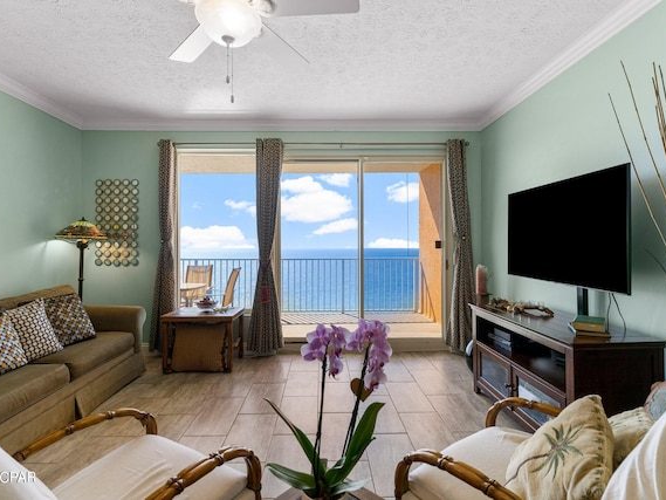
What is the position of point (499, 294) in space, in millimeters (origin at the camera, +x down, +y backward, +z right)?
(479, -4019, 1783)

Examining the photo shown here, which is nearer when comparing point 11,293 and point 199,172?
point 11,293

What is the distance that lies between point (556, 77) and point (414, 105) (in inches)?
51.6

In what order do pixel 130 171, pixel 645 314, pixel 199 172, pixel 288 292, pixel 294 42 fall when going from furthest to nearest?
pixel 288 292 > pixel 199 172 > pixel 130 171 > pixel 294 42 > pixel 645 314

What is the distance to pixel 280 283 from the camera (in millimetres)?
4528

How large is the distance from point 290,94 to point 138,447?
10.3ft

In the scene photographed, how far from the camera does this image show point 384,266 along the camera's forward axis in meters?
6.03

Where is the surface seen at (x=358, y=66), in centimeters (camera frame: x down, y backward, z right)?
(-150, -303, 21)

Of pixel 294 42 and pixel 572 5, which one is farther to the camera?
pixel 294 42

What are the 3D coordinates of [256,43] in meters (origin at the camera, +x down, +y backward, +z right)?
(-1.18, -2.12, -0.44)

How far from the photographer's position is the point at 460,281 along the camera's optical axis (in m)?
4.36

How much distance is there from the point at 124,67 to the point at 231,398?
2.87m

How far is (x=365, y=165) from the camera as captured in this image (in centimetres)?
472

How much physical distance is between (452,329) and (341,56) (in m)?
3.15

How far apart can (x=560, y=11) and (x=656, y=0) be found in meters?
0.46

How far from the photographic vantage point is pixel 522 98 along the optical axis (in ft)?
11.5

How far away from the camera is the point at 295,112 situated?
13.5ft

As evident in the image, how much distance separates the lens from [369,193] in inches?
184

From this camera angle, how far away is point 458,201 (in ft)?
14.4

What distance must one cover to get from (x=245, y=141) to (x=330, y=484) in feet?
13.2

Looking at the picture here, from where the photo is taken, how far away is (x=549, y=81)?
3.11 m

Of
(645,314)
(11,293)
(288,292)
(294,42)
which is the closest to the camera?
(645,314)

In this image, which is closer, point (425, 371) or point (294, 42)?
point (294, 42)
